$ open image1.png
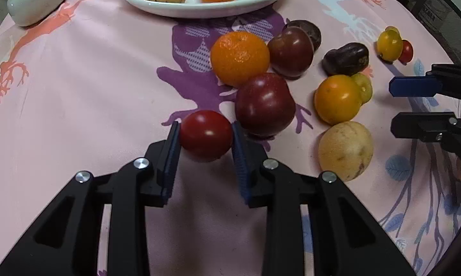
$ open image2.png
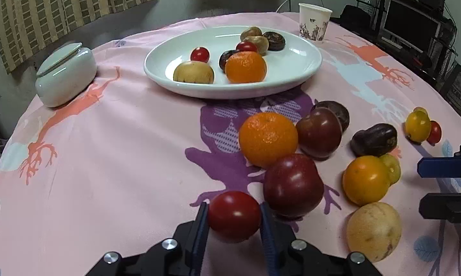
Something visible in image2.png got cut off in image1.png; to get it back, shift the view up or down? up
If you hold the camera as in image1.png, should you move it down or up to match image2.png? up
